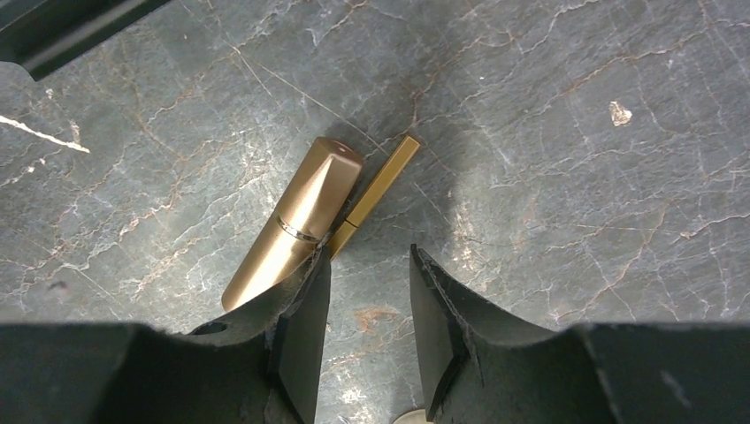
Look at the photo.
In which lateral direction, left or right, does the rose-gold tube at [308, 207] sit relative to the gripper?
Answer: left
